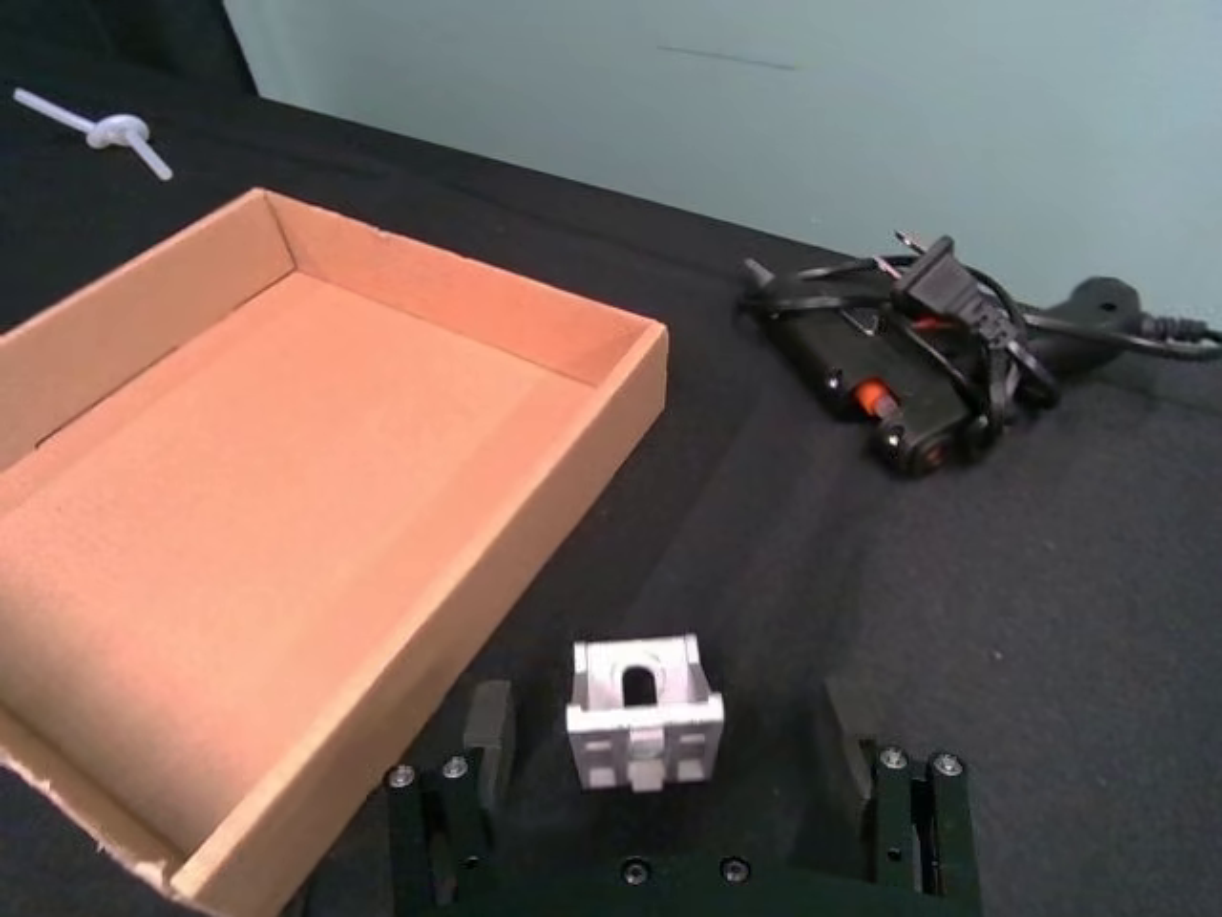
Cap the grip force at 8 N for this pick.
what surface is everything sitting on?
A flat surface covered in black fabric.
For my lab report, what is the width of the item @ (648, 713), in inches?
1.4 inches
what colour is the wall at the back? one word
Green
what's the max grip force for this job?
8 N
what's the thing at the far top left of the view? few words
a white tube tied in a knot
